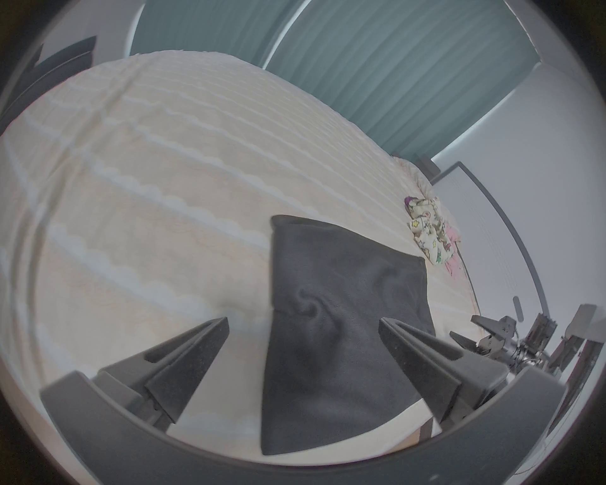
Prompt: Give me the depth of the spot at pixel (346, 213). (Unit: cm) No need to be exact. Tell me briefly.
Response: Looks like 27cm.

Prompt: Work out how far the spot at pixel (260, 192) is from the camera's viewpoint. (Unit: cm) No need to be exact. Tell me briefly.
Response: About 19cm from the camera.

Prompt: Which is at less depth: the spot at pixel (157, 317) or the spot at pixel (360, 326)? Answer in a sentence.
Response: Pretty sure it's the spot at pixel (157, 317).

Prompt: Need depth of the spot at pixel (183, 163) from the camera. (Unit: cm) No need to be exact. Tell me briefly.
Response: About 15cm.

Prompt: How far is the spot at pixel (271, 174) from where the picture was taken, in cm? No need to be exact. Answer in a sentence.
Response: The camera is 21cm from the spot at pixel (271, 174).

Prompt: How much is the distance from the spot at pixel (260, 192) to the spot at pixel (183, 163), in cm? No need to be exact. Tell me briefly.
Response: Around 10cm.

Prompt: If I'm looking through this camera, how far away is the spot at pixel (239, 107), in cm? No need to be exact. Tell me briefly.
Response: Roughly 27cm from the viewpoint.

